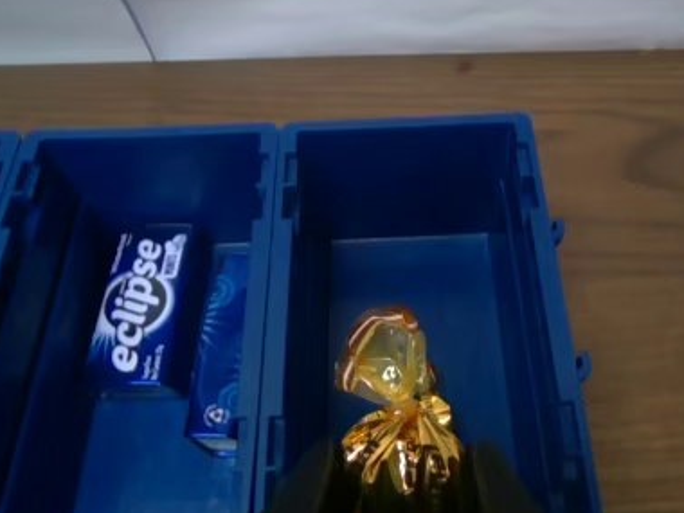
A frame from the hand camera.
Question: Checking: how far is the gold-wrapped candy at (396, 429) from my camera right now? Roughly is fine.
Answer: Looks like 9 cm.

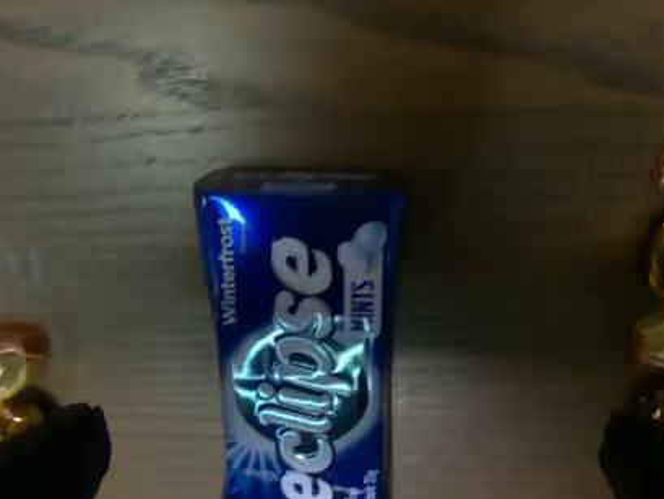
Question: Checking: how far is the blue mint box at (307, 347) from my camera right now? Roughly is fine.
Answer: Looks like 10 cm.

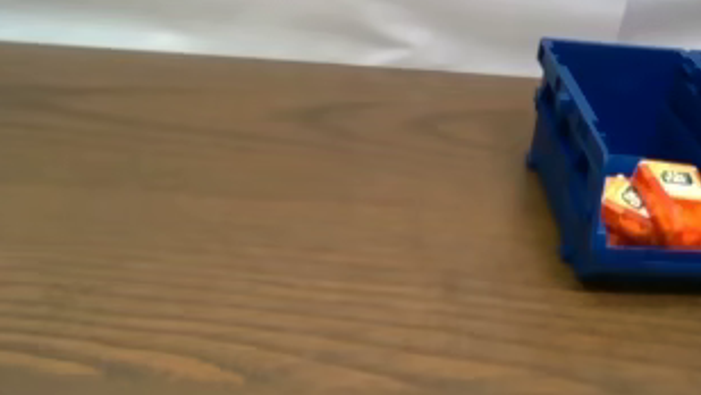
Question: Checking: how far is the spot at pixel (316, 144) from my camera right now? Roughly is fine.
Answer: Looks like 50 cm.

